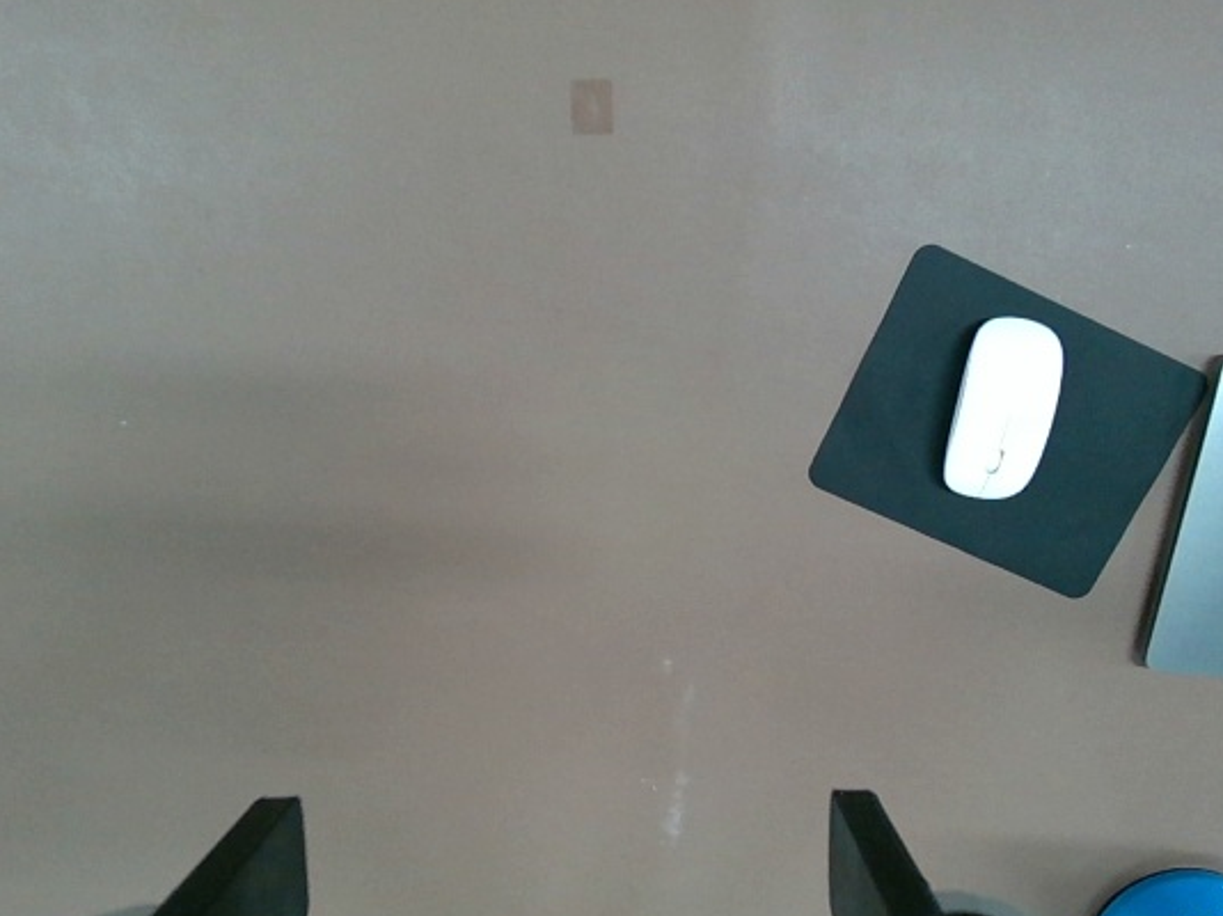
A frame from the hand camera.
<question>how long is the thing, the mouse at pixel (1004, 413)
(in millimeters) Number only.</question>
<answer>111</answer>
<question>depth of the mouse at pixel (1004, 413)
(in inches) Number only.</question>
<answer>21.2</answer>
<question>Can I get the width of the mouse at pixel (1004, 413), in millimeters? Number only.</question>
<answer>61</answer>
